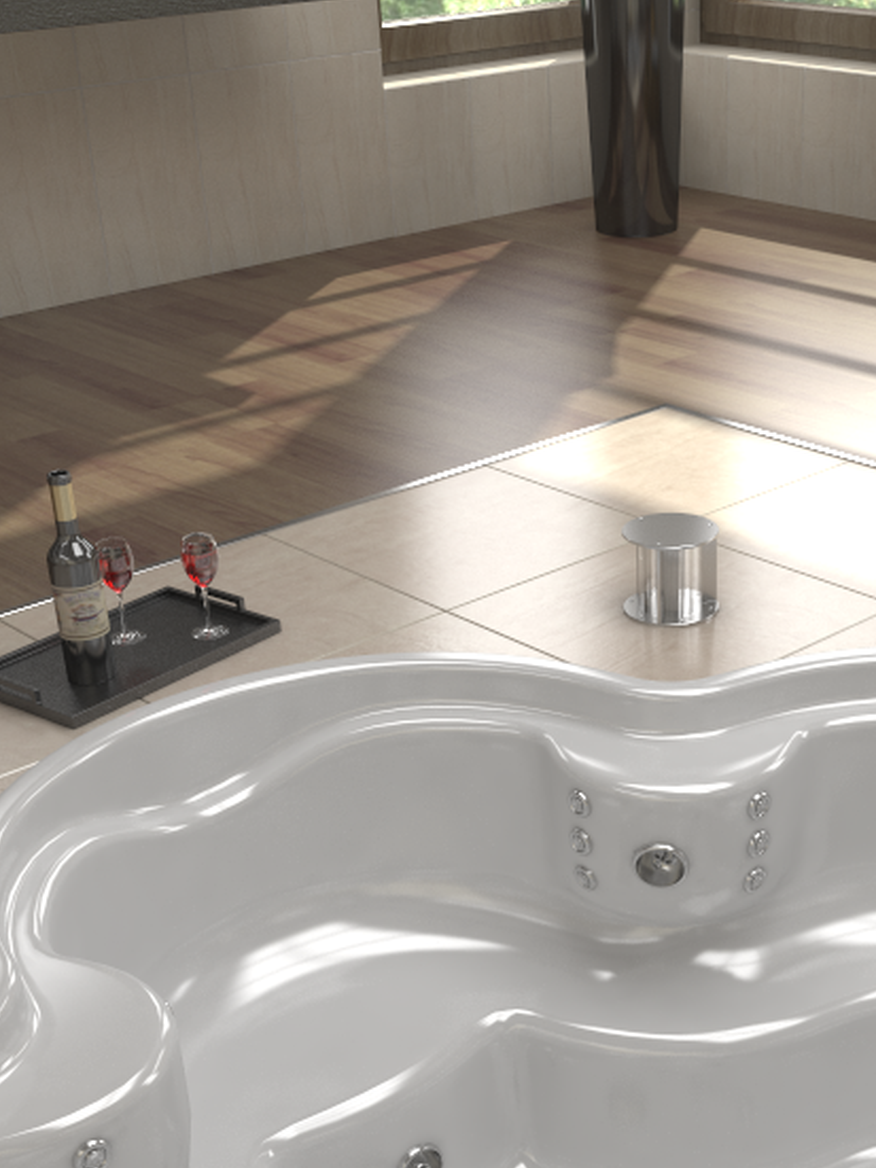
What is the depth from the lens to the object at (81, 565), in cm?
265.9
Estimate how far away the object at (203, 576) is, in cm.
282.5
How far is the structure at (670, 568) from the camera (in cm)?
292.1
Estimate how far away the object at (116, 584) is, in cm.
281.1
